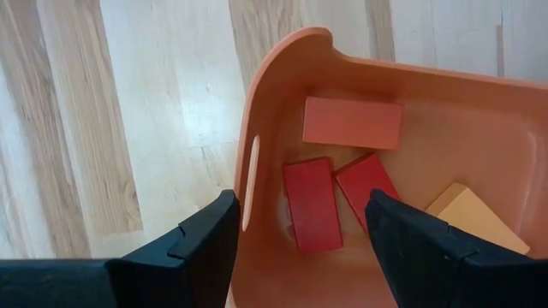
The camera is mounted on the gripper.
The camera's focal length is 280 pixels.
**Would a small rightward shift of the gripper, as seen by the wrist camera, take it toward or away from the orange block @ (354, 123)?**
Toward.

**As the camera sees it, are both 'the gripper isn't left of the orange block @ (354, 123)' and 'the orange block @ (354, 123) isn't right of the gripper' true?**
No.

